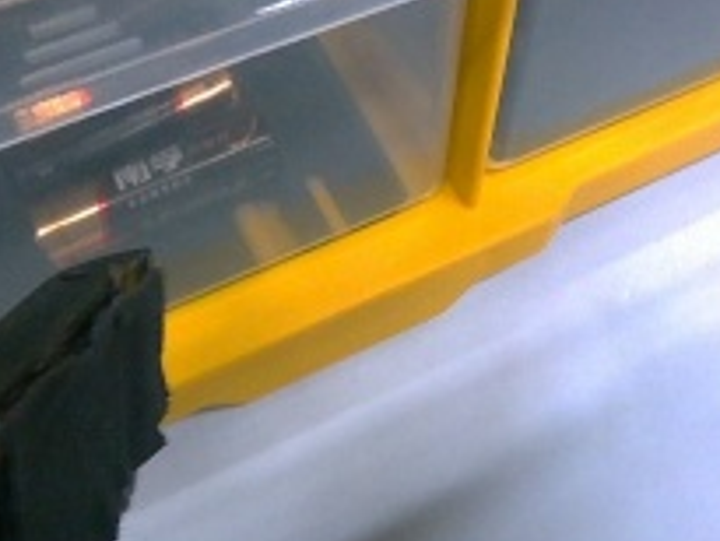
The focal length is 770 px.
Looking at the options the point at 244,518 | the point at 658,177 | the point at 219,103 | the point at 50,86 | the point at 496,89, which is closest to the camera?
the point at 50,86

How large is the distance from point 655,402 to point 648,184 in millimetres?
59

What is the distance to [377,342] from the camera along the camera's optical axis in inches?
6.64

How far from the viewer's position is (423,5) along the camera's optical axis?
111mm

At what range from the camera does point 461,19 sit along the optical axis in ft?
0.389

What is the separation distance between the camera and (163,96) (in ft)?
0.333

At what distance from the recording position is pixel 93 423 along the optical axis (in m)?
0.078

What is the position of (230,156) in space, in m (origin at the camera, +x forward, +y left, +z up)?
(0.118, 0.020, 0.017)

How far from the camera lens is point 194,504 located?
0.504 feet

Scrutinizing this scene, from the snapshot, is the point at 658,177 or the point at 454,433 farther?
the point at 658,177

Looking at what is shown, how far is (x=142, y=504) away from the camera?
0.154m

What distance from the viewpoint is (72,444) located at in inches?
2.90

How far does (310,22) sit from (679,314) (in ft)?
0.398

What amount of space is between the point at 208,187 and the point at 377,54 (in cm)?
3.3

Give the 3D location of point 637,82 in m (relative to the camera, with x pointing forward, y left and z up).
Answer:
(0.160, -0.059, 0.040)

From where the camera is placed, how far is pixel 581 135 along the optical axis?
0.167m

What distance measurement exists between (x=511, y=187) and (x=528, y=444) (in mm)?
54

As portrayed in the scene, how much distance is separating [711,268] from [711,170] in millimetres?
30

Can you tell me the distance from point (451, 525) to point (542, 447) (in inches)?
0.99

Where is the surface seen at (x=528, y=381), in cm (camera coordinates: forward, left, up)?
(16.5, -3.7, -2.4)

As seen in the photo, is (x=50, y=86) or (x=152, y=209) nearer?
(x=50, y=86)

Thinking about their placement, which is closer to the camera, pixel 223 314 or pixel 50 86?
pixel 50 86

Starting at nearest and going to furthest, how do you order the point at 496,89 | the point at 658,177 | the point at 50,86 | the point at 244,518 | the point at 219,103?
1. the point at 50,86
2. the point at 219,103
3. the point at 496,89
4. the point at 244,518
5. the point at 658,177
